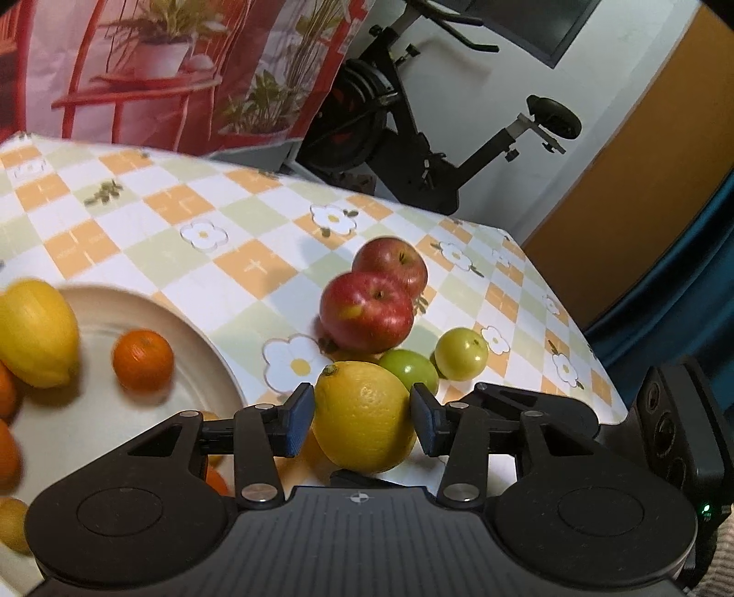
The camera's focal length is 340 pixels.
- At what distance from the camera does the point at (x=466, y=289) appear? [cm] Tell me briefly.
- The camera sees the point at (x=466, y=289) at a depth of 41 cm.
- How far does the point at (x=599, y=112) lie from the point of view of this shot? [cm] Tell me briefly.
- The point at (x=599, y=112) is at a depth of 95 cm.
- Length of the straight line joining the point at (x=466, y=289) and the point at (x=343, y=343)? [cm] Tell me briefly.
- Between the point at (x=466, y=289) and the point at (x=343, y=343), the distance is 22 cm.
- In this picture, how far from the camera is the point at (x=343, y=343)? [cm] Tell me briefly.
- Along the camera's viewing axis, the point at (x=343, y=343) is 24 cm out.
